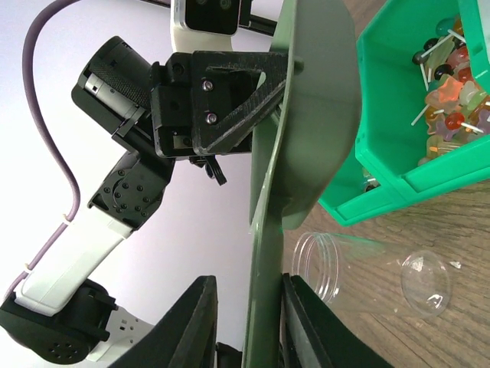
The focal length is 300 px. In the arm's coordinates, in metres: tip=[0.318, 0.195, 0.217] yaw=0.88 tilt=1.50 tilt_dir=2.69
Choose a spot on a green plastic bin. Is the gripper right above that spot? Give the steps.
Green plastic bin: pixel (390, 146)
Spot straight below the gripper: right of the picture
Offset right in the picture ~ -0.022 m
Offset up in the picture ~ 0.183 m
Picture right, in the arm's axes = (cos(yaw), sin(yaw)) = (cos(0.88), sin(0.88)) = (0.637, 0.771)
Picture up, in the arm's axes = (-sin(yaw), cos(yaw)) = (-0.771, 0.637)
Move = offset right * picture right + offset up * picture up = -0.022 * (0.637, 0.771) + 0.183 * (-0.771, 0.637) = (-0.155, 0.100) m
Goal = tip + move = (0.318, 0.195) + (-0.155, 0.100) = (0.163, 0.295) m
Distance to move = sqrt((-0.155)**2 + 0.100**2) = 0.184 m
Lined up (within 0.02 m)? 0.184 >= 0.02, so no
